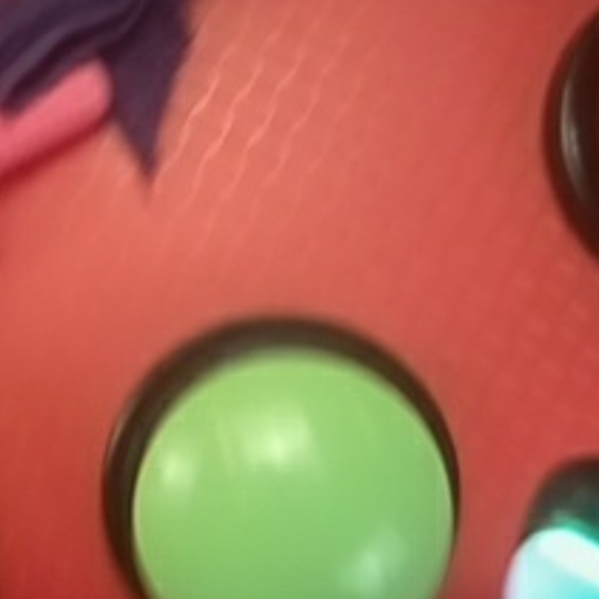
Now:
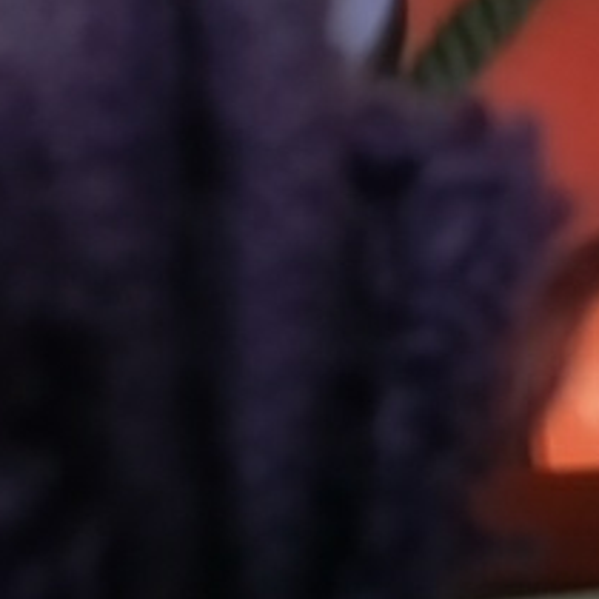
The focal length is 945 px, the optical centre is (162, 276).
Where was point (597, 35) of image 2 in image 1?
out of view
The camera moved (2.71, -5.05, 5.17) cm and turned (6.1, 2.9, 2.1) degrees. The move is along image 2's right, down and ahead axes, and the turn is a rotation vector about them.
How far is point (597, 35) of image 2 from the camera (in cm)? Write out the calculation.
Same point in image 1: out of view, so can't triangulate
Depth ≈ 21.5 cm
